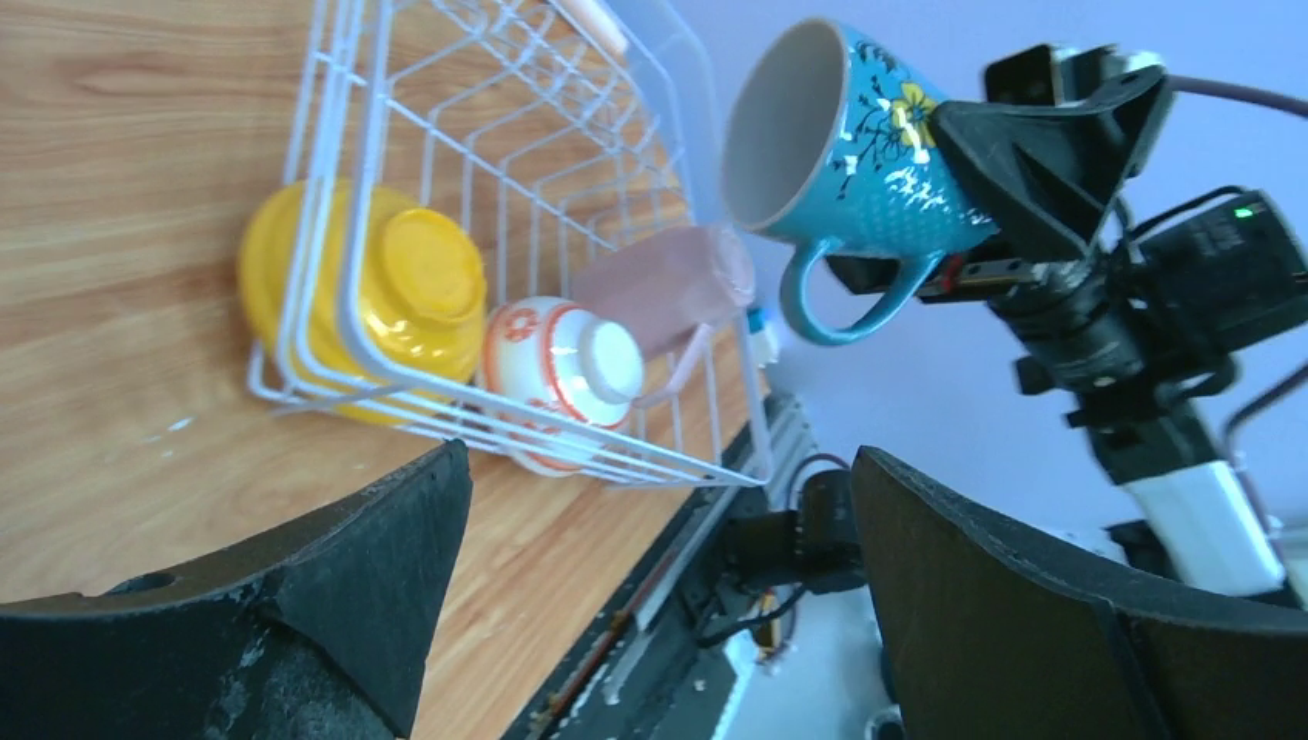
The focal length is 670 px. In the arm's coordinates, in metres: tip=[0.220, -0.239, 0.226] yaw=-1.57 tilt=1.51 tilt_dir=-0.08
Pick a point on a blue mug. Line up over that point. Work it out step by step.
Blue mug: at (838, 181)
Spot straight below the gripper: (217, 600)
Error right in the image ≈ 0.057 m
Error up in the image ≈ 0.119 m
Image right, in the arm's axes = (cos(yaw), sin(yaw)) = (cos(-1.57), sin(-1.57)) = (0.001, -1.000)
Image up, in the arm's axes = (-sin(yaw), cos(yaw)) = (1.000, 0.001)
Move = error right × image right + error up × image up = 0.057 × (0.001, -1.000) + 0.119 × (1.000, 0.001) = (0.119, -0.057) m
New position = tip + move = (0.220, -0.239) + (0.119, -0.057) = (0.339, -0.296) m
Distance to move = √(0.119² + (-0.057)²) = 0.132 m
Lined up already (within 0.02 m)? 0.132 ≥ 0.02, so no
